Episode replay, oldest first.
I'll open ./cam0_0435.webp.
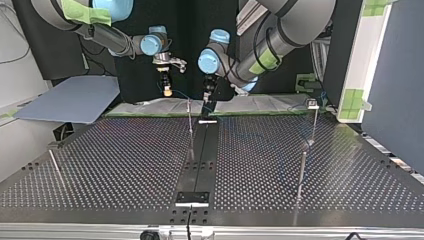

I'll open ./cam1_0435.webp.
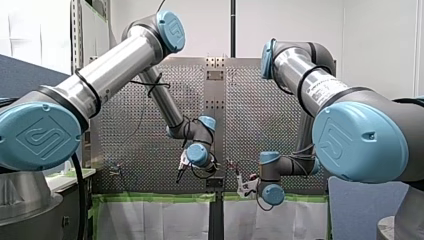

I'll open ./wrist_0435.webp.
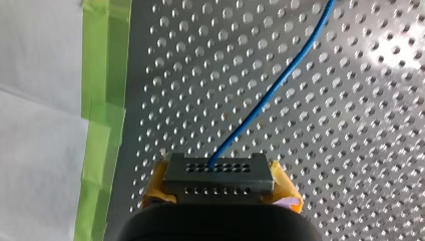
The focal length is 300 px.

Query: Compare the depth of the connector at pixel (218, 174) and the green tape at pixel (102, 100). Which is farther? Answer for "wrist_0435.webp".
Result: the green tape
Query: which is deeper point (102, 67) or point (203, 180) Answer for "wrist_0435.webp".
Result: point (102, 67)
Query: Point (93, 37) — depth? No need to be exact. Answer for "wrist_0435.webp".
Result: 32 cm
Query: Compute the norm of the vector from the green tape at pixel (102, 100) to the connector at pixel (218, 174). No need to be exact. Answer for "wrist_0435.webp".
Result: 26 cm
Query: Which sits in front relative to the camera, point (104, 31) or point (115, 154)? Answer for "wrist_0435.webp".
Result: point (104, 31)
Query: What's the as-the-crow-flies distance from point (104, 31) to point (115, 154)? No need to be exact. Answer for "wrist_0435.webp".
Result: 14 cm
